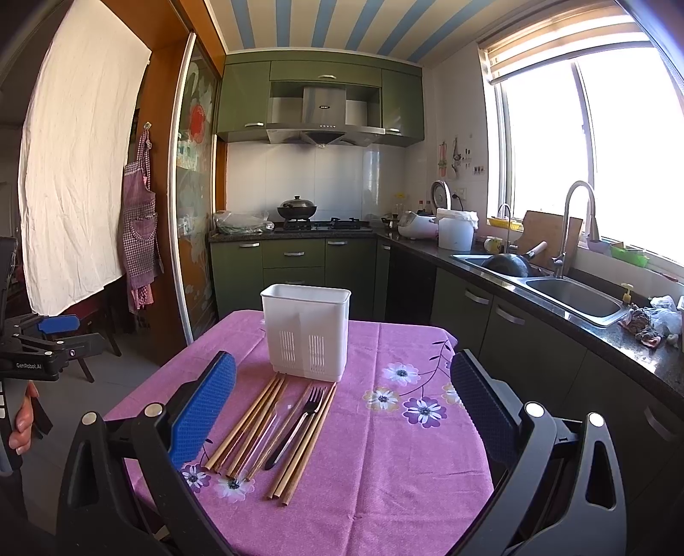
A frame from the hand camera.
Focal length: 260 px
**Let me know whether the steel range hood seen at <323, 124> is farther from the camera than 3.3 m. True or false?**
False.

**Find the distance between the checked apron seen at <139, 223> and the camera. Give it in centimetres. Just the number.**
109.5

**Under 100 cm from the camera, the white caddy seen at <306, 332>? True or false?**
True.

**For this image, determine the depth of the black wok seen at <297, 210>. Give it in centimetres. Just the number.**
201.3

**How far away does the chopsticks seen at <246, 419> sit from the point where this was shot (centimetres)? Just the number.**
34.7

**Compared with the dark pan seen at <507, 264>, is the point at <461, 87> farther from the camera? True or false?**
True.

